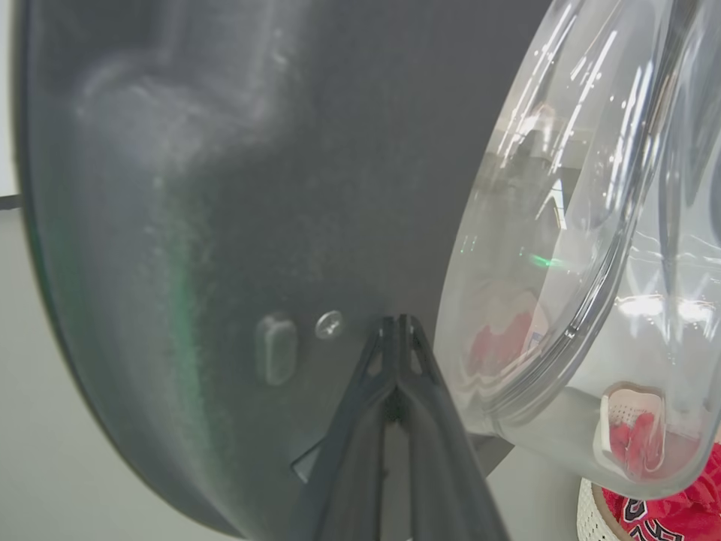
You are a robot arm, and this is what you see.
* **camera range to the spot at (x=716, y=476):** 41.0 centimetres.
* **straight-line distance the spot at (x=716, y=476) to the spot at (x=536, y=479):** 22.4 centimetres.
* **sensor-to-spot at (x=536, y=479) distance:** 53.1 centimetres.
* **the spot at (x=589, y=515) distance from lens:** 40.5 centimetres.
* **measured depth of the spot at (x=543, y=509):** 50.0 centimetres.
